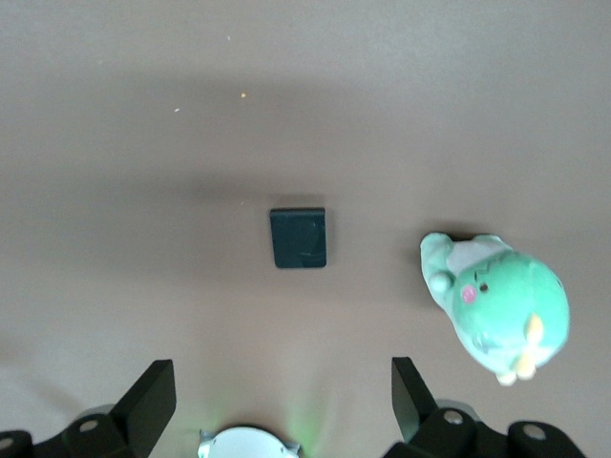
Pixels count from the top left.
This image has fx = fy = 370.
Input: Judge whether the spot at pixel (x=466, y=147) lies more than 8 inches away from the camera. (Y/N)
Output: Y.
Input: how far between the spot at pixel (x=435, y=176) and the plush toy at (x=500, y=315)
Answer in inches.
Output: 7
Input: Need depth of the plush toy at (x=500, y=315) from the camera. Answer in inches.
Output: 13
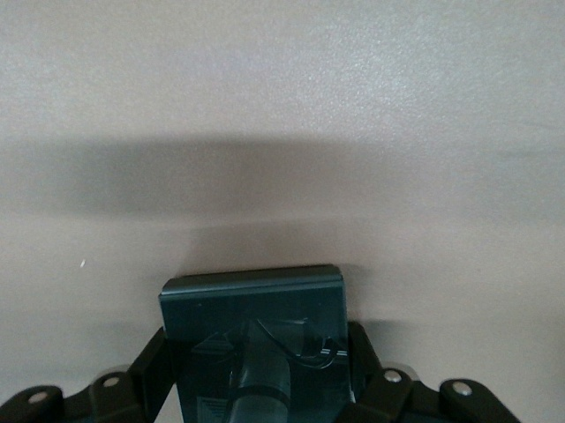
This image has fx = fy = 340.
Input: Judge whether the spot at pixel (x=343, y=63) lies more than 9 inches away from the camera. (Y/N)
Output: N.
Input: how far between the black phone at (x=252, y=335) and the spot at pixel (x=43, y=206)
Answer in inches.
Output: 4
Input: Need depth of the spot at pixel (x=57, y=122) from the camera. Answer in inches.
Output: 5
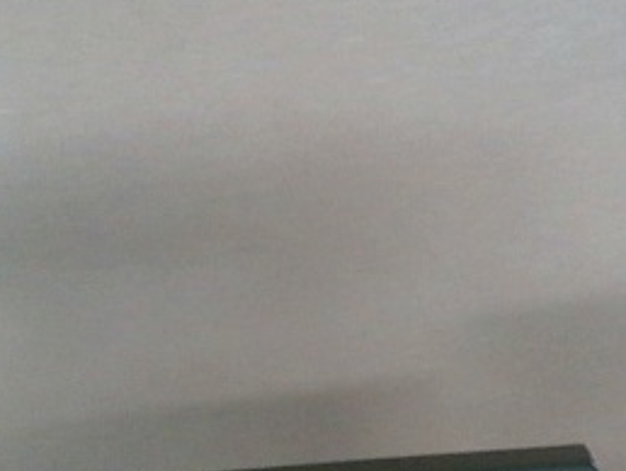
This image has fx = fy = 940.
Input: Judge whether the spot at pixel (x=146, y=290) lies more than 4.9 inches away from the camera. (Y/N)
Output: Y.
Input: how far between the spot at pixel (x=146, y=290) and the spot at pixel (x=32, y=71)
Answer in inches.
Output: 2
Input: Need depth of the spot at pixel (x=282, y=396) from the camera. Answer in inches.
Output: 9
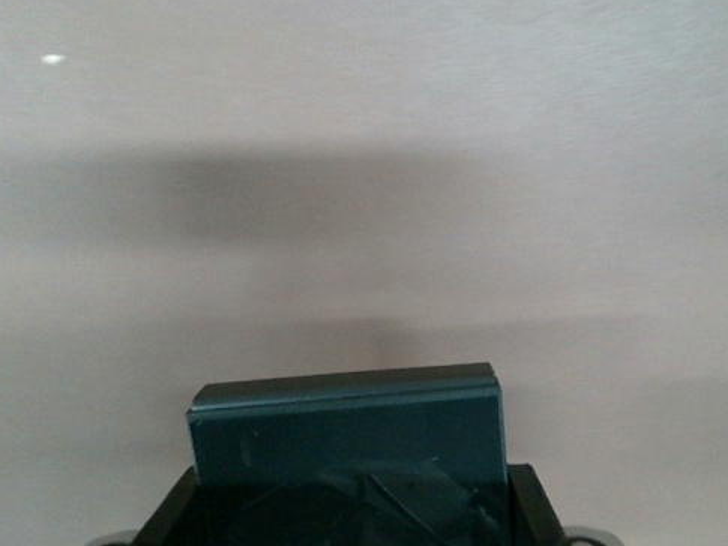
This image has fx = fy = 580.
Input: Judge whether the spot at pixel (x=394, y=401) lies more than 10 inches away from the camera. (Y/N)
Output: N.
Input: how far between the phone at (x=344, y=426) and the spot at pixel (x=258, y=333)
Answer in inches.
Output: 3
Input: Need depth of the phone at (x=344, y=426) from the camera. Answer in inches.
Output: 5
